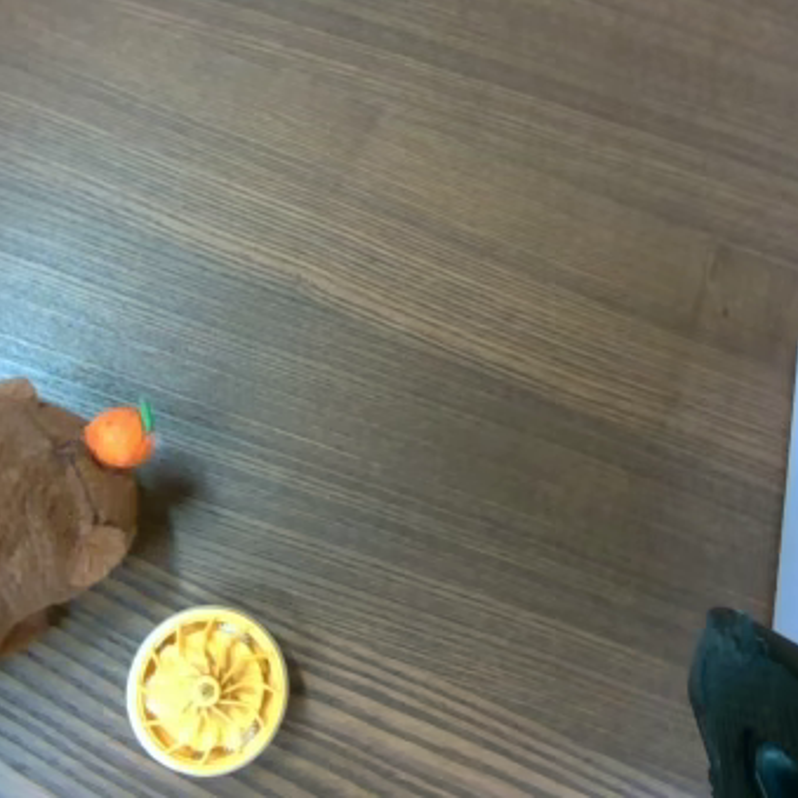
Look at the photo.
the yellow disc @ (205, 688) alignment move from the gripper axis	left by 3.9 cm, down by 12.4 cm
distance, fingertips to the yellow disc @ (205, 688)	16.6 cm
